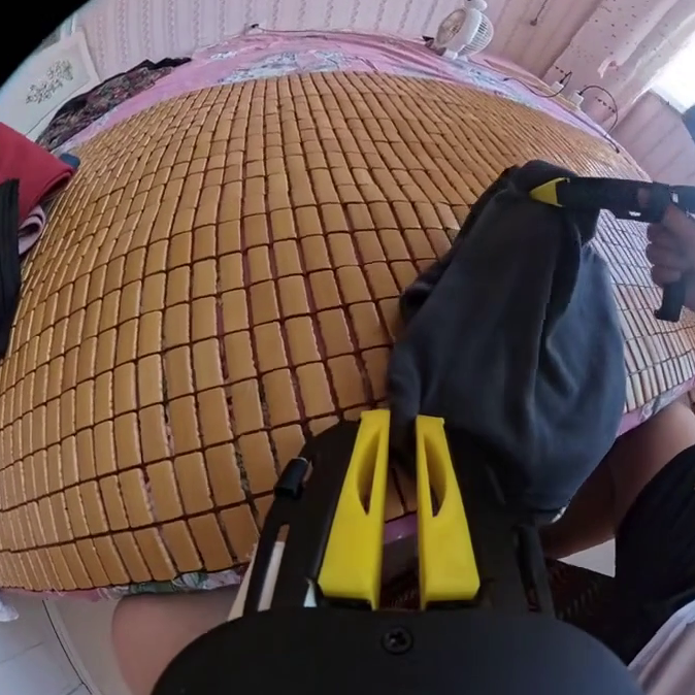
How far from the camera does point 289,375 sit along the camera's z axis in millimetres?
188

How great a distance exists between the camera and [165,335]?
0.197 metres

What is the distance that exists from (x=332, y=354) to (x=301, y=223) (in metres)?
0.128

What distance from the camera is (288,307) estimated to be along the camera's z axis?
211 millimetres

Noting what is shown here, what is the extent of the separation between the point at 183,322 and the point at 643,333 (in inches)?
18.73

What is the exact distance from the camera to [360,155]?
0.313 metres

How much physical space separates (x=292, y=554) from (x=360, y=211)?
0.873 feet

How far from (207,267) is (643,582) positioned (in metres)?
0.500

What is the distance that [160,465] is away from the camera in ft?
0.516

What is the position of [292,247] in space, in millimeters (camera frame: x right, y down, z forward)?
(-46, -81, 235)

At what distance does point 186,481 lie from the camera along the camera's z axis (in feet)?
0.508

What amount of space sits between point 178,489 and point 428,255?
0.835 feet

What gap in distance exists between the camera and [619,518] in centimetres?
21.9

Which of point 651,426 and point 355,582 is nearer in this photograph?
point 355,582

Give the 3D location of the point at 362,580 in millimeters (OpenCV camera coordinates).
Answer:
(1, 52, 52)

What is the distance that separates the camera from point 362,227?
0.250 meters

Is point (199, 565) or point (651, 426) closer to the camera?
point (199, 565)

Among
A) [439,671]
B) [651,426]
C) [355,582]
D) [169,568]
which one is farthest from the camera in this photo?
[651,426]

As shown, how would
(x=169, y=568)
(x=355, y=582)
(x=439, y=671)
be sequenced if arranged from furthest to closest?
1. (x=169, y=568)
2. (x=355, y=582)
3. (x=439, y=671)

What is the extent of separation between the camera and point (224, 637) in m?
0.037

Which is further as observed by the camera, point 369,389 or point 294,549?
point 369,389

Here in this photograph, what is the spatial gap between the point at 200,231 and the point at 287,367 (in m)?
0.158

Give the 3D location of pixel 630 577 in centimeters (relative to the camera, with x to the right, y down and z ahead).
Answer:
(29.0, 22.8, 13.3)
